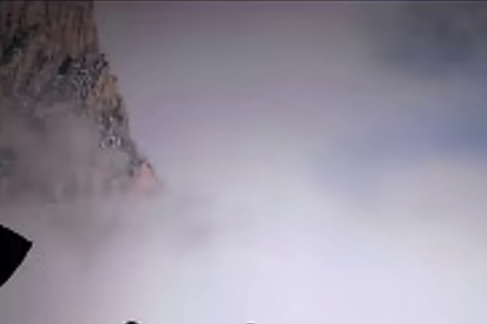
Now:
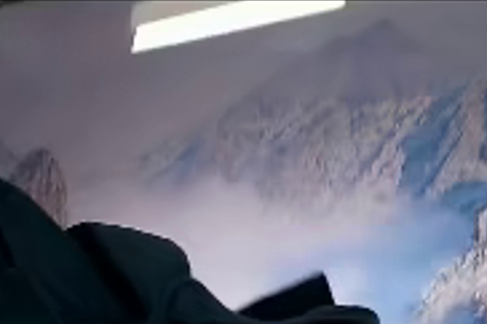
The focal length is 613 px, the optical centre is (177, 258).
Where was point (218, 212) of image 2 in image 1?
[126, 41]
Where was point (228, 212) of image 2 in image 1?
[140, 41]
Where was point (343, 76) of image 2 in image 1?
out of view
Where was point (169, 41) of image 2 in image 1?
out of view
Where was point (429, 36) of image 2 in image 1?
out of view
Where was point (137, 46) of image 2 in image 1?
out of view
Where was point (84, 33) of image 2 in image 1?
out of view
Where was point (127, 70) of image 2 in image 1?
out of view
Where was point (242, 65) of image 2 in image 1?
out of view
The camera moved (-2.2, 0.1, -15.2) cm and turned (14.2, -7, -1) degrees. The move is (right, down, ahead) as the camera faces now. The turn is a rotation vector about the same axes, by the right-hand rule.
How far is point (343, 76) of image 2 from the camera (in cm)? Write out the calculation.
Same point in image 1: out of view, so can't triangulate
Depth by eye ≈ 71.9 cm
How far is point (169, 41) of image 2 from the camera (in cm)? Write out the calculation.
Same point in image 1: out of view, so can't triangulate
Depth by eye ≈ 87.2 cm
